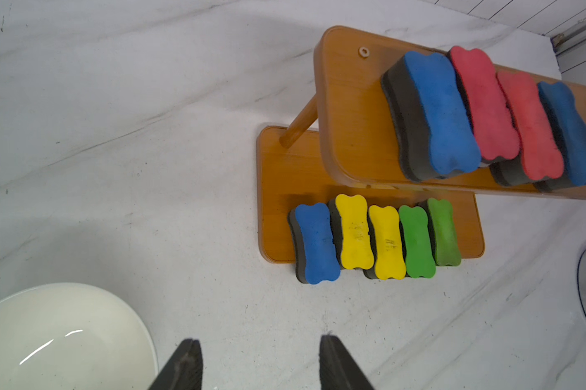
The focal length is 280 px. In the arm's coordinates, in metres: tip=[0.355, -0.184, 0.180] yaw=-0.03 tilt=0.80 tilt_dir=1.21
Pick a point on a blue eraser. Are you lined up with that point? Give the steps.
Blue eraser: at (318, 267)
Where the gripper would land if lowered vertically: (194, 302)
Offset right in the image ≈ 0.105 m
Offset up in the image ≈ 0.028 m
Image right, in the arm's axes = (cos(yaw), sin(yaw)) = (cos(-0.03), sin(-0.03)) = (1.000, -0.030)
Image up, in the arm's axes = (-sin(yaw), cos(yaw)) = (0.030, 1.000)
Move = offset right · image right + offset up · image up = 0.105 · (1.000, -0.030) + 0.028 · (0.030, 1.000) = (0.106, 0.025) m
New position = tip + move = (0.355, -0.184) + (0.106, 0.025) = (0.461, -0.159) m
Length of the move = √(0.106² + 0.025²) = 0.109 m
Lined up (within 0.02 m)? 0.109 ≥ 0.02, so no
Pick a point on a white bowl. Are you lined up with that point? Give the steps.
White bowl: at (47, 367)
Where the gripper would land if lowered vertically: (194, 302)
Offset right in the image ≈ -0.106 m
Offset up in the image ≈ -0.041 m
Image right, in the arm's axes = (cos(yaw), sin(yaw)) = (cos(-0.03), sin(-0.03)) = (1.000, -0.030)
Image up, in the arm's axes = (-sin(yaw), cos(yaw)) = (0.030, 1.000)
Move = offset right · image right + offset up · image up = -0.106 · (1.000, -0.030) + (-0.041) · (0.030, 1.000) = (-0.107, -0.038) m
New position = tip + move = (0.355, -0.184) + (-0.107, -0.038) = (0.248, -0.222) m
Length of the move = √((-0.107)² + (-0.038)²) = 0.114 m
Lined up (within 0.02 m)? 0.114 ≥ 0.02, so no
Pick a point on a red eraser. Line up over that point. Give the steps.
Red eraser: at (496, 138)
Where the gripper would land if lowered vertically: (194, 302)
Offset right in the image ≈ 0.152 m
Offset up in the image ≈ 0.096 m
Image right, in the arm's axes = (cos(yaw), sin(yaw)) = (cos(-0.03), sin(-0.03)) = (1.000, -0.030)
Image up, in the arm's axes = (-sin(yaw), cos(yaw)) = (0.030, 1.000)
Move = offset right · image right + offset up · image up = 0.152 · (1.000, -0.030) + 0.096 · (0.030, 1.000) = (0.155, 0.091) m
New position = tip + move = (0.355, -0.184) + (0.155, 0.091) = (0.510, -0.093) m
Length of the move = √(0.155² + 0.091²) = 0.180 m
Lined up before moving (within 0.02 m)? 0.180 ≥ 0.02, so no
